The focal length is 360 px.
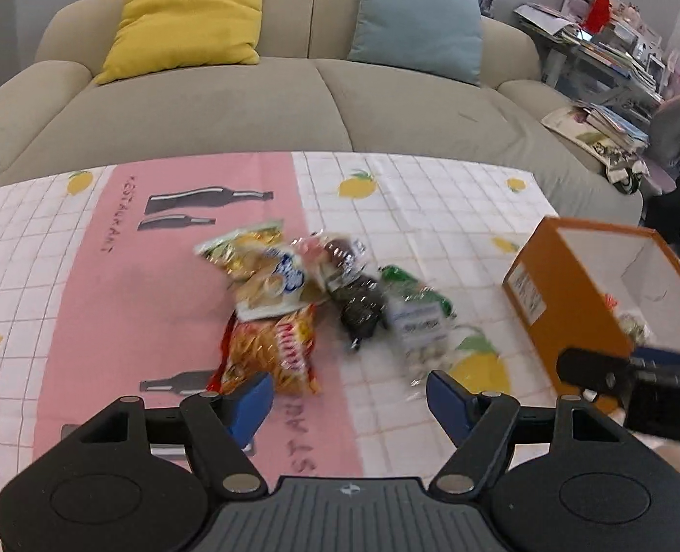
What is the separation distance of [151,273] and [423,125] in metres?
0.61

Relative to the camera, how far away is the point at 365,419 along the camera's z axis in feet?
0.95

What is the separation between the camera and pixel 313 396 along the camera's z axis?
0.30 meters

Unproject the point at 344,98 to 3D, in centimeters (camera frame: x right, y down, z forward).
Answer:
(0.7, -41.1, 77.1)

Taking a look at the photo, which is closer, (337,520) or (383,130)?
(337,520)

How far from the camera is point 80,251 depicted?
1.185 ft

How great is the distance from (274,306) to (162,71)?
82.3 centimetres

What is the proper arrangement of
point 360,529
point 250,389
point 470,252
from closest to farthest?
1. point 360,529
2. point 250,389
3. point 470,252

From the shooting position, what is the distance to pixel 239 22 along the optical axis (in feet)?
2.59

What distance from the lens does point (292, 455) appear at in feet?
0.85

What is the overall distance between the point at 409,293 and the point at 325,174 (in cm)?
26.4

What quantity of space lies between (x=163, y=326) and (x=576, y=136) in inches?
47.48

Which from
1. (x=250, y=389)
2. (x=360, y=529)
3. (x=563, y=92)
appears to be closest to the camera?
(x=360, y=529)

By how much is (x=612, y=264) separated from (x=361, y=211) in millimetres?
404

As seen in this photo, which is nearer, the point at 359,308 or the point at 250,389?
the point at 250,389

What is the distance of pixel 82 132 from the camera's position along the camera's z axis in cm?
54.9

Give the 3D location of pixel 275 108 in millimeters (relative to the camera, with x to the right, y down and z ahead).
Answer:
(-129, -336, 666)

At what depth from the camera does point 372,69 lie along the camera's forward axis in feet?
3.07

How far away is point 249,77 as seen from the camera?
29.64 inches

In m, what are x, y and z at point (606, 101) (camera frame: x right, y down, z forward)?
(1.096, -0.745, 1.076)

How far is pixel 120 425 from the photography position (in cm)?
7.7

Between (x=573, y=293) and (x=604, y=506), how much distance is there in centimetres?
32.7

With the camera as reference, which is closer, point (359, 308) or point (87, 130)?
point (359, 308)
